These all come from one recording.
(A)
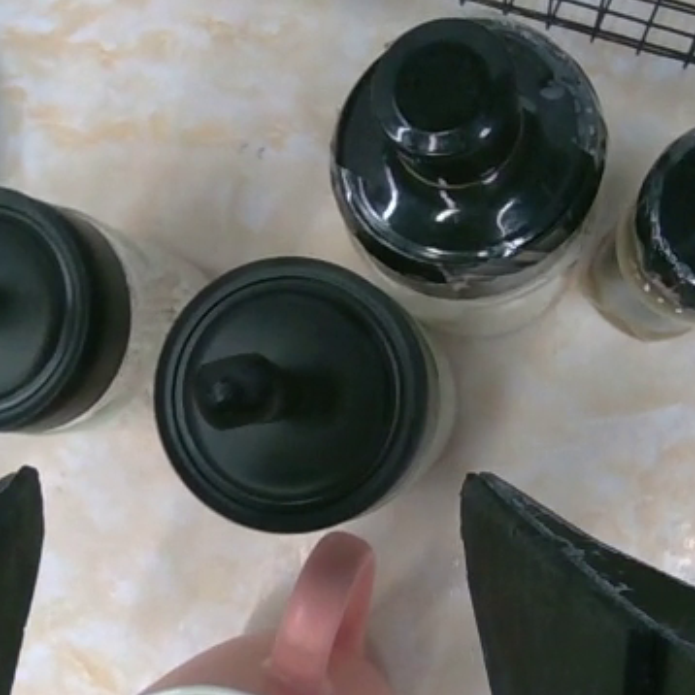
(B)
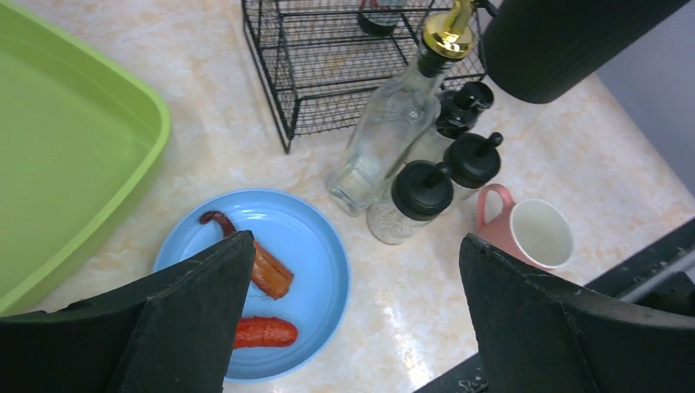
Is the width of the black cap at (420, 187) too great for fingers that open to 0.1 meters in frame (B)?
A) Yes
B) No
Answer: B
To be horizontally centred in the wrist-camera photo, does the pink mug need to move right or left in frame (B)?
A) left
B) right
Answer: A
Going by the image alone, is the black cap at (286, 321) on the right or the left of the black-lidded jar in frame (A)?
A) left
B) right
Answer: A
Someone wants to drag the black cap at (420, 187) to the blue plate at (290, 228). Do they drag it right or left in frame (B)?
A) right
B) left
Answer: B
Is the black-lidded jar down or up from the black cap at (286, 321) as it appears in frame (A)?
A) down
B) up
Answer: B
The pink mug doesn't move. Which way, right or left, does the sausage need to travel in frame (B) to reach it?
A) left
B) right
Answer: B
